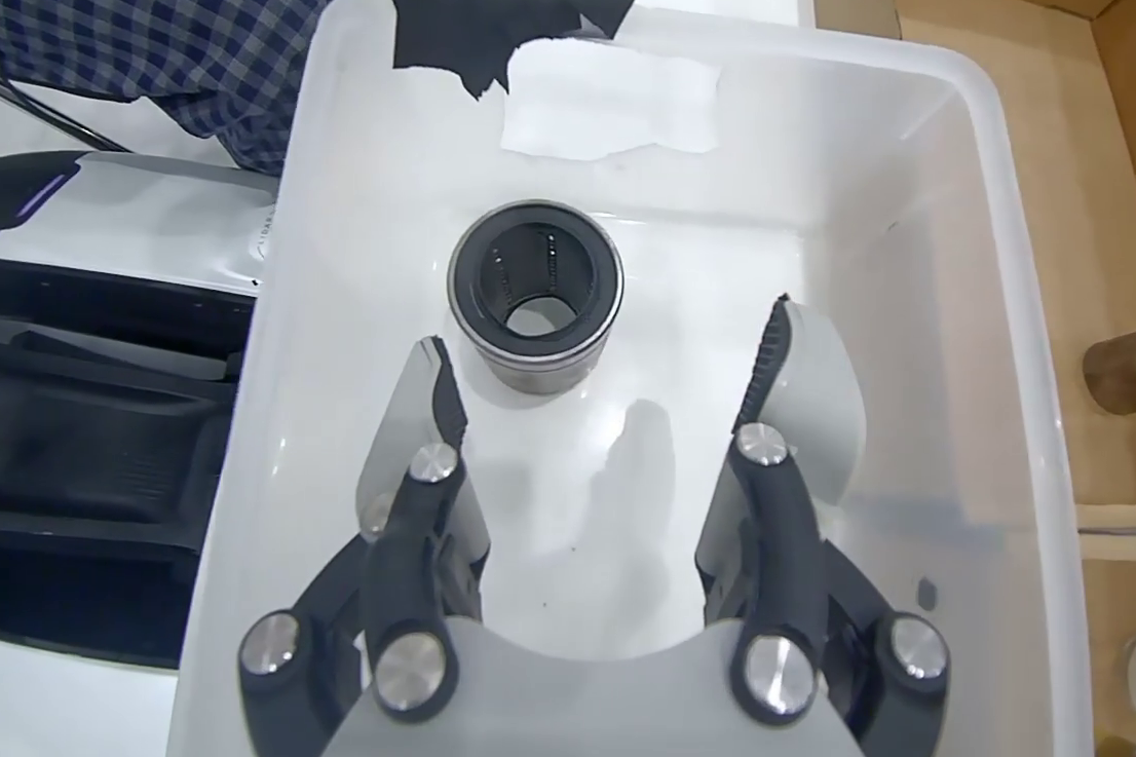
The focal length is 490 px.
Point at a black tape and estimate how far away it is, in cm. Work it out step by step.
Position in the image: (467, 21)
Edge pixels: (396, 31), (612, 37)
Size in the image = sqrt((612 - 396)^2 + (37 - 31)^2) = 216 px
True size: about 6.1 cm
Distance from the camera = focal length * true size / size in the image = 490 * 6.1 / 216 = 13.8 cm
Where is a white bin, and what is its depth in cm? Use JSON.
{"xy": [1006, 221], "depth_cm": 13.0}
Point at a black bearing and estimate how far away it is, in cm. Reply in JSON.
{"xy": [533, 297], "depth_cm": 20.3}
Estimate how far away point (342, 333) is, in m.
0.15
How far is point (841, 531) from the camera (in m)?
0.19
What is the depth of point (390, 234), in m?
0.19
